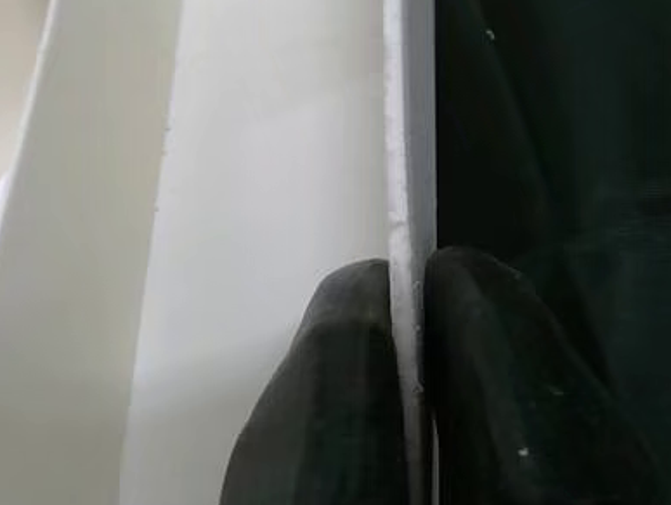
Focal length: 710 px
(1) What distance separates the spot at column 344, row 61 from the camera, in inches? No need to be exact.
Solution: 7 inches
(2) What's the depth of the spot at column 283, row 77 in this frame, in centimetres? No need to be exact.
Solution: 17 centimetres
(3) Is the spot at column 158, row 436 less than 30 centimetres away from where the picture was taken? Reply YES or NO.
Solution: YES
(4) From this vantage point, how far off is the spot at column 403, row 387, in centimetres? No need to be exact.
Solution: 8 centimetres
